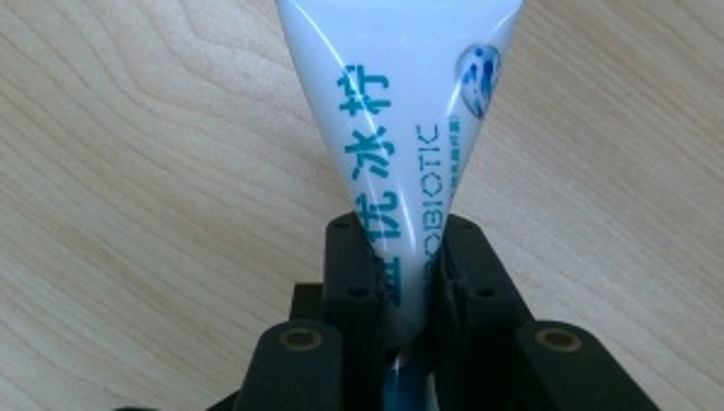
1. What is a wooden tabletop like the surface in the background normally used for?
It is normally used for working at or setting things on.
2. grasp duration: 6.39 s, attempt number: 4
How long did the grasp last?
The grasp lasted 6.39 s.
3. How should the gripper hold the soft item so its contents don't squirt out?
Gently, without squeezing hard.
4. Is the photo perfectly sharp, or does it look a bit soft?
It looks a bit soft, with fine details slightly blurred.
5. I need to know: is point (657, 232) over 9 cm from the camera? Reply YES or NO.
YES
6. Estimate how far from the lens point (219, 224) is. In cm, please.
Approx. 16.5 cm
